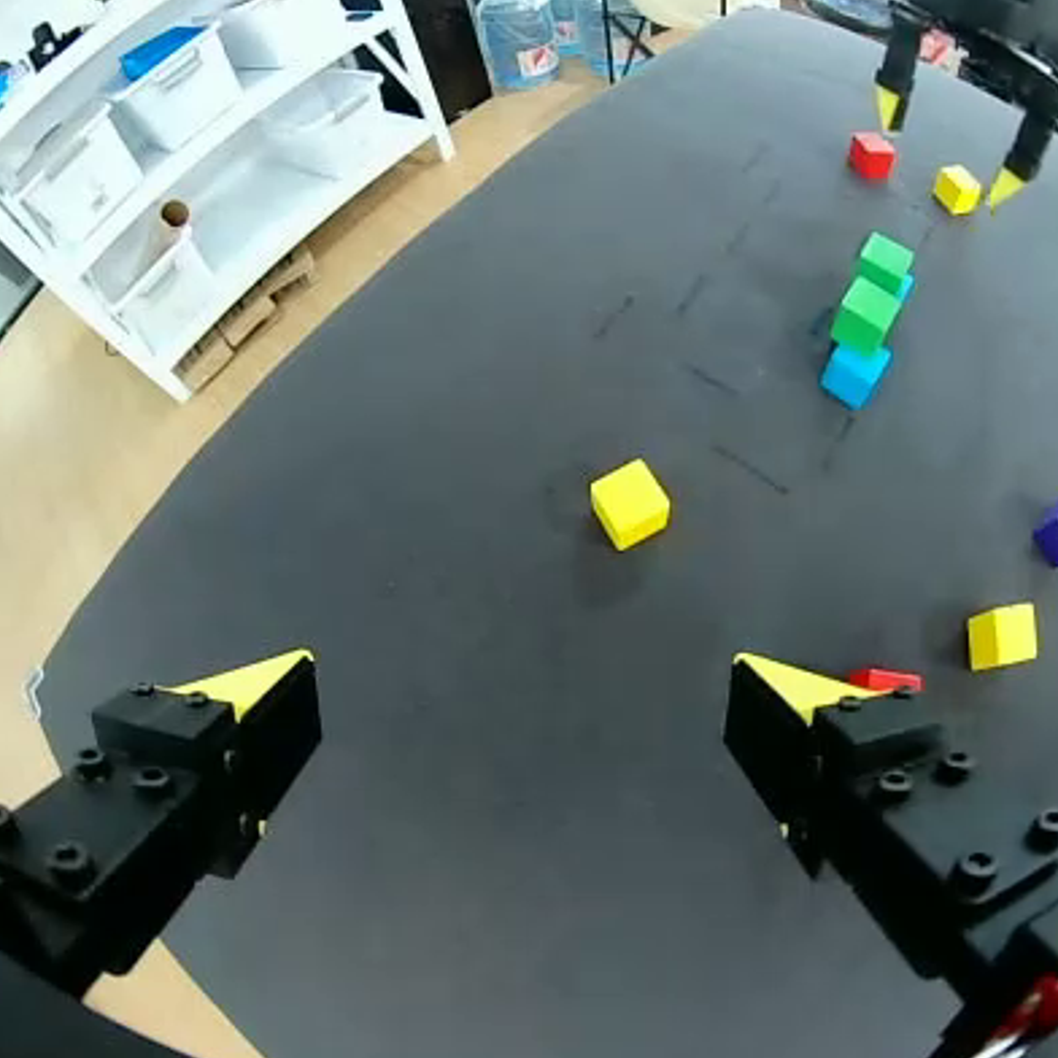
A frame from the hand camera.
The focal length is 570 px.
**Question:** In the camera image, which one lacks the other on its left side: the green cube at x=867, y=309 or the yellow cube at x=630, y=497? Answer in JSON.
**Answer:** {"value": "the yellow cube"}

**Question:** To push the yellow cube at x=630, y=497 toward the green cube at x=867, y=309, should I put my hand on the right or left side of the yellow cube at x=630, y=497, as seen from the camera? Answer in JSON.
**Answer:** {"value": "left"}

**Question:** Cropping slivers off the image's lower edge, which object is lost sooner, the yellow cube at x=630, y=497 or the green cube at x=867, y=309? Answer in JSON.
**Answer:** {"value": "the yellow cube"}

